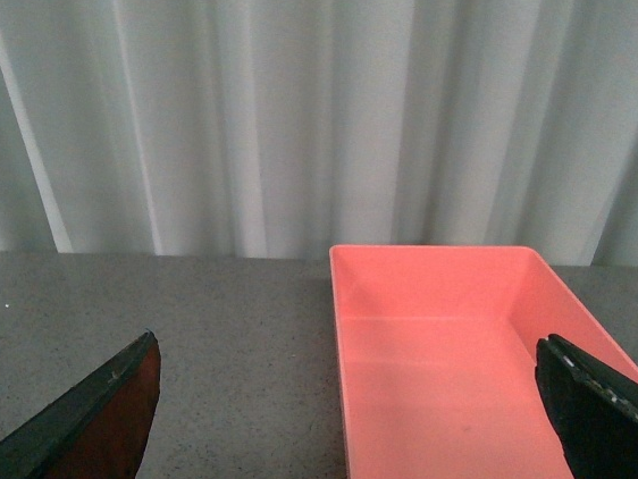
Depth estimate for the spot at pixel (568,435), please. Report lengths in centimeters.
It's about 8.9 centimeters away.
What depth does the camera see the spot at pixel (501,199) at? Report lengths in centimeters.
Close to 67.3 centimeters.
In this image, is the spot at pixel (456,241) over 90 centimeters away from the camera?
Nope.
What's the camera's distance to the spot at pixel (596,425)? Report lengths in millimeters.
It's roughly 82 millimeters from the lens.
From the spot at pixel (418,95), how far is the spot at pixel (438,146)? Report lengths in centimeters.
8.3 centimeters or so.
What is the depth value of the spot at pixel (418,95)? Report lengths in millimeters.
It's about 611 millimeters away.
